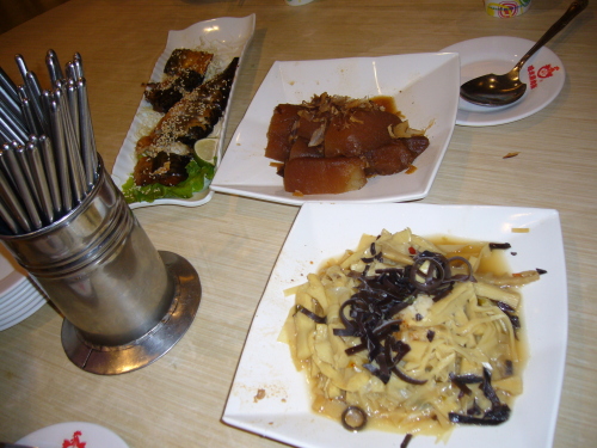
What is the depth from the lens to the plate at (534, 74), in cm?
65.7
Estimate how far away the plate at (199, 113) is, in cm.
75.0
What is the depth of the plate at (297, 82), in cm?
65.2
